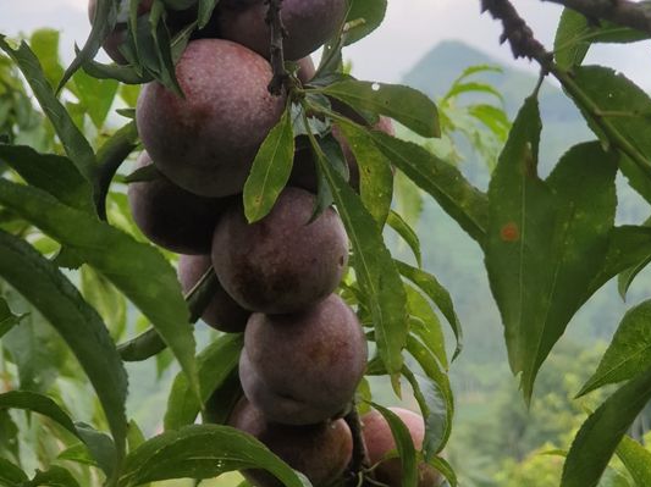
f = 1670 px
how wide the leaf at x=545, y=239 is? Report lengths in millimetres. No need to be exact. Number only.

35

From the camera, how far is the leaf at x=545, y=239? Report lengths in millimetres. No need to be exact. Number only.

497

Report the longest visible dimension of the leaf at x=545, y=239. Report lengths in millimetres. No need to be exact. Number only.

90

